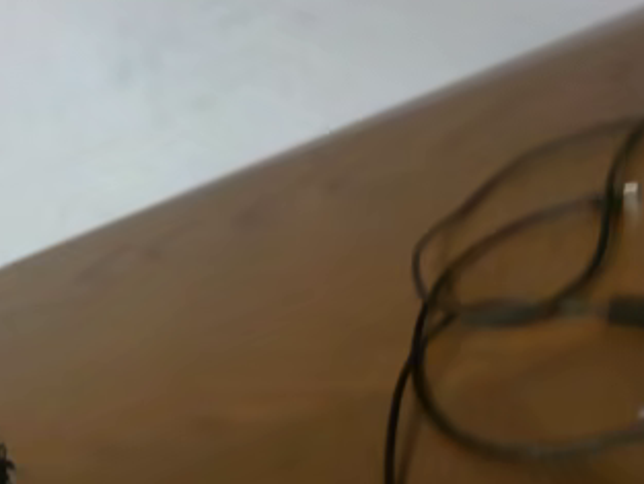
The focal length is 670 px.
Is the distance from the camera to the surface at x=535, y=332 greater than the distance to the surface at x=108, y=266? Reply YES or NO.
NO

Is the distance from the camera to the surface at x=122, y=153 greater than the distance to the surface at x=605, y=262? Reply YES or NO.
YES

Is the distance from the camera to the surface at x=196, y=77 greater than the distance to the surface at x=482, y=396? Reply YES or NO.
YES

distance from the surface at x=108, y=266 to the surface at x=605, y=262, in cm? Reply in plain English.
Going straight from the surface at x=108, y=266 to the surface at x=605, y=262 covers 50 centimeters.

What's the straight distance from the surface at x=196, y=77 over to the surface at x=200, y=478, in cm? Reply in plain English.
The distance from the surface at x=196, y=77 to the surface at x=200, y=478 is 40 centimeters.

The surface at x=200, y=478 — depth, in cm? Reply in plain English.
The distance between the camera and the surface at x=200, y=478 comes out to 37 centimeters.

